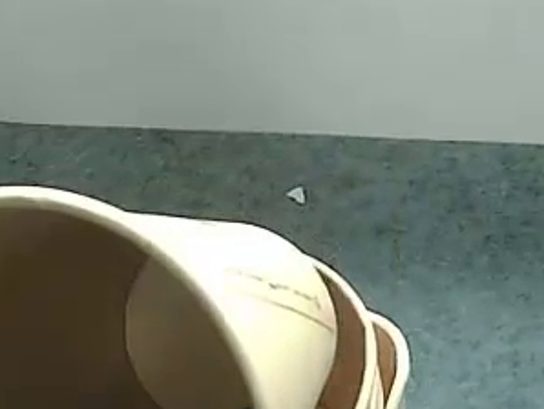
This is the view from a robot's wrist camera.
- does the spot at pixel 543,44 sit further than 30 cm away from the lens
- Yes.
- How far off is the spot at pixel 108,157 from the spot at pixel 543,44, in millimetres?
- 271 mm.
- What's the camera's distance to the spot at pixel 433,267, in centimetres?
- 43.2 cm.
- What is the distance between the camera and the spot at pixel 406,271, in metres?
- 0.435 m.
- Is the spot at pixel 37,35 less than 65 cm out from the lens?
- Yes.
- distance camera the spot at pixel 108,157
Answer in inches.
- 20.8 in.
